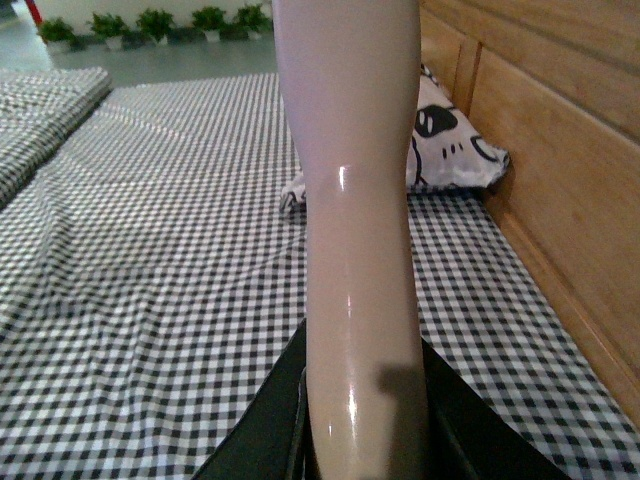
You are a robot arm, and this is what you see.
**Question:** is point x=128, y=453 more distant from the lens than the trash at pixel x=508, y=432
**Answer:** I can't tell, because I don't see any trash.

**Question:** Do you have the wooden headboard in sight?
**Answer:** yes

